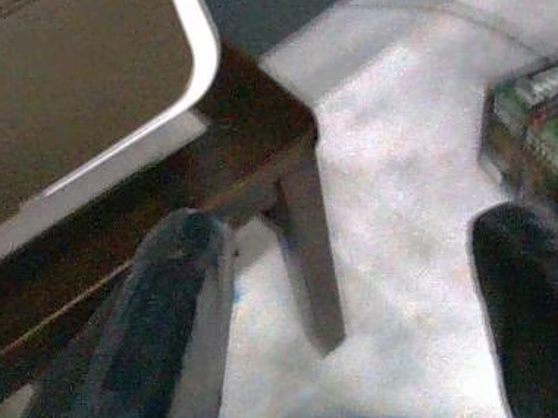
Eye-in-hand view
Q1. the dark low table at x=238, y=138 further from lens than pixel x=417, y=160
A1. Nope.

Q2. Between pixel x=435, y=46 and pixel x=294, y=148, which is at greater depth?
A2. pixel x=435, y=46

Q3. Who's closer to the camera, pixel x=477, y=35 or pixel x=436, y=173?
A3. pixel x=436, y=173

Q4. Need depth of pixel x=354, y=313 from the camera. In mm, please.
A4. 804

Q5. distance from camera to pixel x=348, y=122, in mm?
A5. 988

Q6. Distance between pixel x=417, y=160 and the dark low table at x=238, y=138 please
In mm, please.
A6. 555

